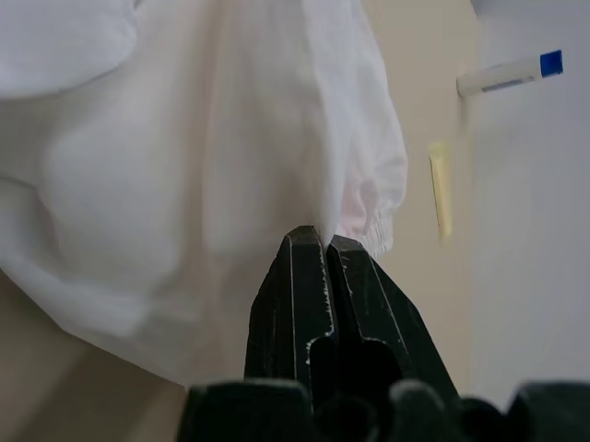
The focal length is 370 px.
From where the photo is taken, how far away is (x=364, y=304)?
0.064 metres

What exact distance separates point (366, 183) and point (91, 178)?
10.4 centimetres

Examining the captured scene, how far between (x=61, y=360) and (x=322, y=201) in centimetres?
8.5

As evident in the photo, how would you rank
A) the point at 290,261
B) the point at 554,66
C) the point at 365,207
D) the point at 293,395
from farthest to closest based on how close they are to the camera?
1. the point at 554,66
2. the point at 365,207
3. the point at 290,261
4. the point at 293,395

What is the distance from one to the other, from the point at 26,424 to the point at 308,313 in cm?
8.9

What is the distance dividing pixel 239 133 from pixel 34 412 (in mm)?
93

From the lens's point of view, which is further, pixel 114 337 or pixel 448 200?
pixel 448 200

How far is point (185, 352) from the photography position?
10.7 cm

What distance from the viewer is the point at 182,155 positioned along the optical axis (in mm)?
99

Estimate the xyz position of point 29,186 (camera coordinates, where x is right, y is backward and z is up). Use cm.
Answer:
(-6.2, -8.5, 0.8)

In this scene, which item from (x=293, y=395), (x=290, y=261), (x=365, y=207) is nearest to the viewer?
(x=293, y=395)

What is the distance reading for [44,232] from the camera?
8.5 centimetres

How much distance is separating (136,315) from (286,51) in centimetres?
8.1

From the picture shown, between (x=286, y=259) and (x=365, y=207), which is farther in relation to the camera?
(x=365, y=207)

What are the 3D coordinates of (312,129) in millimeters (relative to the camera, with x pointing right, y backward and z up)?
(5, -89, 22)

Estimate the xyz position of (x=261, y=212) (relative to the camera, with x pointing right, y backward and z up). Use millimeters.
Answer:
(-8, -98, 2)

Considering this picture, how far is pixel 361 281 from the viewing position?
0.226 ft

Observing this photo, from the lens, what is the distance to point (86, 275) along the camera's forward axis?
0.090 m

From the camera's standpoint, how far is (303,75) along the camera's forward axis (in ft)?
0.297

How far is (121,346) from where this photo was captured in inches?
3.96

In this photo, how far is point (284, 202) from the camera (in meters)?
0.094
